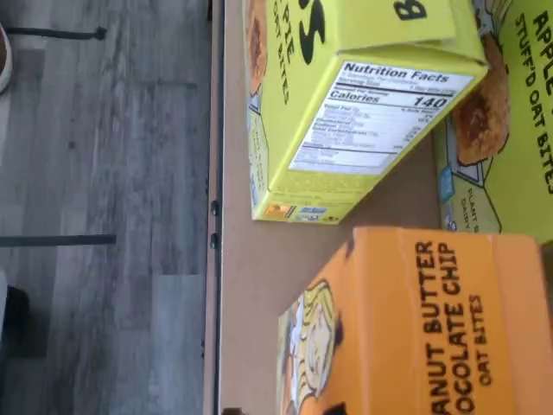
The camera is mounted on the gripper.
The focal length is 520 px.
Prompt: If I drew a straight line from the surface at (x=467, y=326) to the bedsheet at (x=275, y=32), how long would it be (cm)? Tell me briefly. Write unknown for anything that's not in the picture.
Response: unknown

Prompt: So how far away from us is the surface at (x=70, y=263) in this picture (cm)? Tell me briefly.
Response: Somewhere near 96.5 centimeters.

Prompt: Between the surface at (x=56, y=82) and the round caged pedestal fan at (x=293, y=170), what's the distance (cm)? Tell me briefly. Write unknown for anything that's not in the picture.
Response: unknown

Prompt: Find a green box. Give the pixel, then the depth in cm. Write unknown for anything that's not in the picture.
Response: (x=364, y=103), 17.2 centimeters

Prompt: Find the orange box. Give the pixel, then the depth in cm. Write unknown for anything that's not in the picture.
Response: (x=432, y=337), 12.3 centimeters

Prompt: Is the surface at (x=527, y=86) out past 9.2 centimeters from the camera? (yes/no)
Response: Yes

